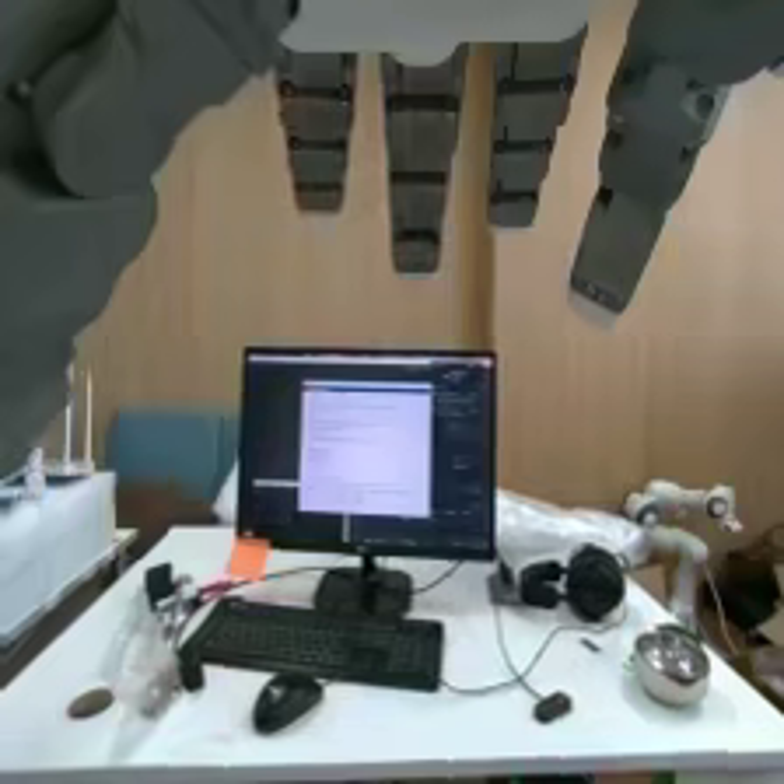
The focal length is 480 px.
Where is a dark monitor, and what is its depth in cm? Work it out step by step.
Position in the image: (362, 453)
Edges: (243, 479), (495, 479)
Size in pixels = 495 - 243 = 252 px
Real size ≈ 53.3 cm
Depth = focal length · real size / size in pixels = 480 · 53.3 / 252 = 101.5 cm
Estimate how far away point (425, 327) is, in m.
2.782
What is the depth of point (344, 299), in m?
2.744
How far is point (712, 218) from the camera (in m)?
2.781
